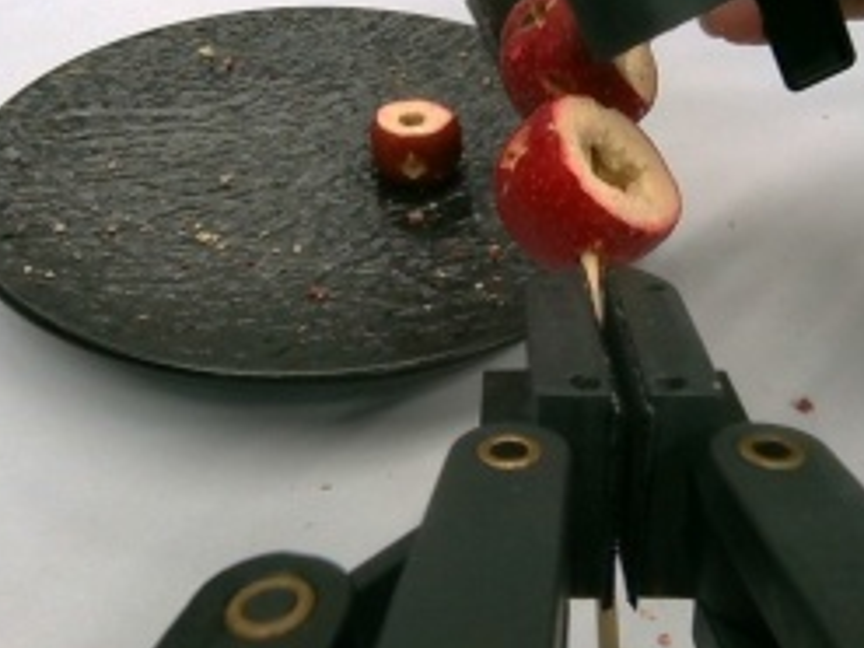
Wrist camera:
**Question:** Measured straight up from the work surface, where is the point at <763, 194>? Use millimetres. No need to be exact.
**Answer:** 0 mm.

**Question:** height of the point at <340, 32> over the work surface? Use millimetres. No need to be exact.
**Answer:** 19 mm.

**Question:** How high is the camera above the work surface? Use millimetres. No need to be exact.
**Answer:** 155 mm.

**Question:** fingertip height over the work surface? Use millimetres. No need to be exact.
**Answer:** 75 mm.

